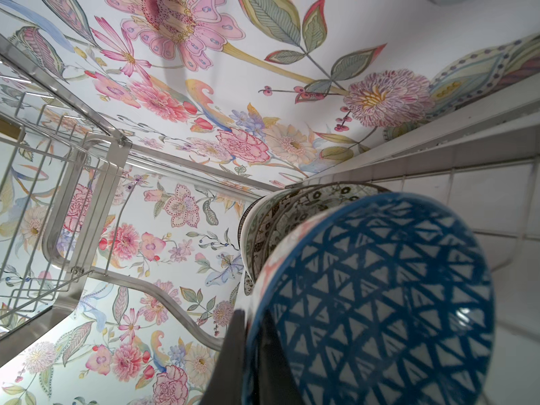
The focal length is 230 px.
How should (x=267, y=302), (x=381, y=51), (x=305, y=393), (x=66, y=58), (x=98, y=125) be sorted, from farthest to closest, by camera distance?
1. (x=66, y=58)
2. (x=98, y=125)
3. (x=381, y=51)
4. (x=305, y=393)
5. (x=267, y=302)

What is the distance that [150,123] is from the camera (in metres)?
0.51

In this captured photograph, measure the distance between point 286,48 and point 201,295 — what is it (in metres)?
0.89

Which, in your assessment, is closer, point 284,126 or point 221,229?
point 284,126

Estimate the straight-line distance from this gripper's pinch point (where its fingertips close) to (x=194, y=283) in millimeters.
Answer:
892

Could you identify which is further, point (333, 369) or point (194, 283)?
point (194, 283)

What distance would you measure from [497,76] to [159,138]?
0.64 meters

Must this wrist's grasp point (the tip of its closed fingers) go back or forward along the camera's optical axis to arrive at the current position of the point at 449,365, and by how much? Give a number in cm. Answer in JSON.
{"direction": "forward", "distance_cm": 2.9}

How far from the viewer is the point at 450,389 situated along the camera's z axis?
122mm

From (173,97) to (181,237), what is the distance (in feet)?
2.07

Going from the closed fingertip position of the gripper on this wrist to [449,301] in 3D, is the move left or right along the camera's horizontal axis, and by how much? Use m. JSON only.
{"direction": "right", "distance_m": 0.102}

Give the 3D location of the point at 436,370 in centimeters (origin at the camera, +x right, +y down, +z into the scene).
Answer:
(8.3, 7.8, 12.6)

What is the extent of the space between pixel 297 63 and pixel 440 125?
0.16 meters

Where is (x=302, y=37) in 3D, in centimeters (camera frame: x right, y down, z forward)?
(3.1, -15.1, 21.8)

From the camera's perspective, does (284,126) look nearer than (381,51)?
No

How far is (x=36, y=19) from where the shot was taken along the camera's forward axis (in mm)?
260

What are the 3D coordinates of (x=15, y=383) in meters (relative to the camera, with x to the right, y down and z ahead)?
(-0.862, 0.575, 0.712)

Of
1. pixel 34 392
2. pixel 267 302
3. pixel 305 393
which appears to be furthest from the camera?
pixel 34 392

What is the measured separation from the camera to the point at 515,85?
0.19m

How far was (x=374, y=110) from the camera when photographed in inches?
11.19

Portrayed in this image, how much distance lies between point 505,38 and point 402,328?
209mm

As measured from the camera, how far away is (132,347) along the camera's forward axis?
2.691ft

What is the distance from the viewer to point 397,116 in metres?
0.28

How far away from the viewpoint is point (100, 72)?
348 mm

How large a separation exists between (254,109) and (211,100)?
0.08 meters

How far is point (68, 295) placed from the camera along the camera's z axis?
30.9 centimetres

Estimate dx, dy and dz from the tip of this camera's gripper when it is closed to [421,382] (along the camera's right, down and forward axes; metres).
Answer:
(0.086, 0.039, 0.030)
